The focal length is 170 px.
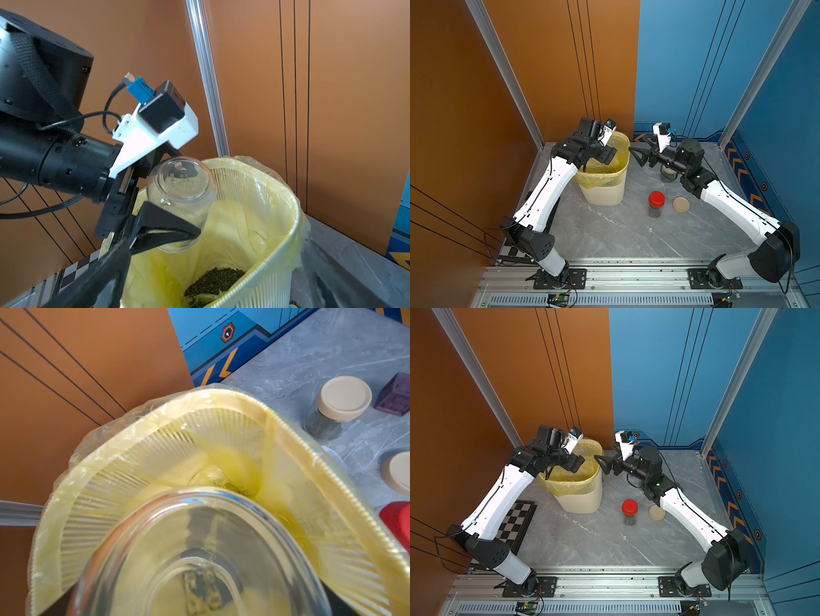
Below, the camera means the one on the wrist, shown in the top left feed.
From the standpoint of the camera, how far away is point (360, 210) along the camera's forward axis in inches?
16.77

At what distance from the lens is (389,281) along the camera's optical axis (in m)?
0.361

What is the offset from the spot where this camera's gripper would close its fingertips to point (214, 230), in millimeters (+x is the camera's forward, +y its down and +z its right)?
(345, 131, 19)

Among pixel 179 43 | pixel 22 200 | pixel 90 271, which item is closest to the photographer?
pixel 90 271

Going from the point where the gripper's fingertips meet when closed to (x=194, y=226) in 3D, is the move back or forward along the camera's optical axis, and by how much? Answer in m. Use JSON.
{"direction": "forward", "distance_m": 0.098}

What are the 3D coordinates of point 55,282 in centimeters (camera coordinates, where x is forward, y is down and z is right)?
(59.3, 38.3, -47.5)

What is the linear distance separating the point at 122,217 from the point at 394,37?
1.583ft

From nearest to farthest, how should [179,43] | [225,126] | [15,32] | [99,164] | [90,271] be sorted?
[90,271], [15,32], [99,164], [179,43], [225,126]

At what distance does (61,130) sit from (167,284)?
1.104 ft

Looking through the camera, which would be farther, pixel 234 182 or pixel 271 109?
pixel 271 109

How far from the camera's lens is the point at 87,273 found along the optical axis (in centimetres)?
7.4

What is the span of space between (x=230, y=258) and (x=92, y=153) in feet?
1.371

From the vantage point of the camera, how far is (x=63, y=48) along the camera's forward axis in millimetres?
133

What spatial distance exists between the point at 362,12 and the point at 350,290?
1.442 feet

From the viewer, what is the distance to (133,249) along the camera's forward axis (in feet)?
0.583

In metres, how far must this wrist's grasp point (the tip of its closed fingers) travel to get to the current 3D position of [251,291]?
0.115

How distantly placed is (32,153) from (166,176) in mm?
113

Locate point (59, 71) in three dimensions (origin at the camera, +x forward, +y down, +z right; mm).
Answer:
(138, -59, -111)

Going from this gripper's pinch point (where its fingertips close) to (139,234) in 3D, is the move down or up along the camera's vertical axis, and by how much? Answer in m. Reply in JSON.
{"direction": "down", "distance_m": 0.020}

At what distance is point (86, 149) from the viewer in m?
0.173

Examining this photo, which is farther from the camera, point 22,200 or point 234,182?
point 22,200

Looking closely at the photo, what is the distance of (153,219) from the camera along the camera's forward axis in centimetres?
15.7

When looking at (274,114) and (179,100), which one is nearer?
(179,100)

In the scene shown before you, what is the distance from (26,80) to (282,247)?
265 mm

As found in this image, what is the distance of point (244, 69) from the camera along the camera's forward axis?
0.575 m

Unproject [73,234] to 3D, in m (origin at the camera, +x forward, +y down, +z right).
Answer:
(0.629, 0.258, -0.450)

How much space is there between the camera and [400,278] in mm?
362
